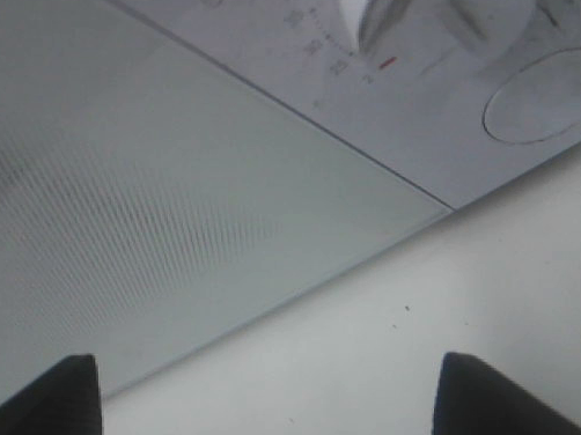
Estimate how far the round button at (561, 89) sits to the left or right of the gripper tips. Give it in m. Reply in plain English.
The TCP must translate sideways to align with the round button at (561, 89), by 0.084 meters to the right.
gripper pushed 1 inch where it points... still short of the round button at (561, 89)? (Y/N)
Y
